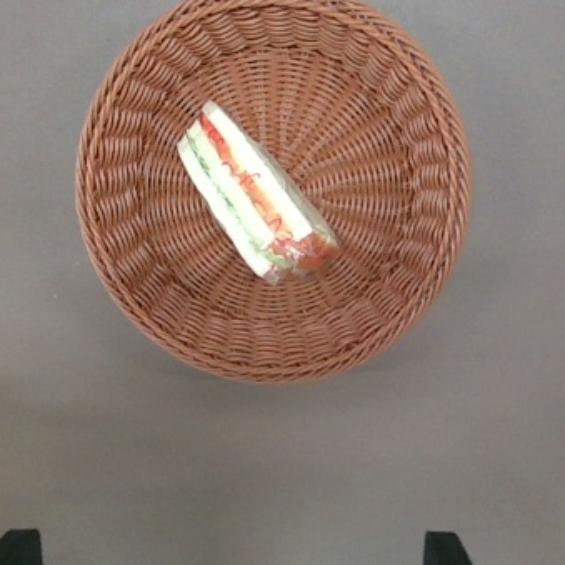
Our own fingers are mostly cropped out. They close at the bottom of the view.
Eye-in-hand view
Query: Camera distance of the basket near (132, 284) (centimeters)? A rough figure will do. Don't use digits.
Result: fifty-one centimetres
Query: Give me the fingertip distance to the sandwich near (254, 192). (Unit: centimeters) A rough figure will do. Don't use digits.
Result: thirty-one centimetres
Query: How far must the arm move sideways so the gripper is aligned with the basket near (132, 284) (centimeters)? A rough figure will do. Don't use digits.
Result: left by eleven centimetres
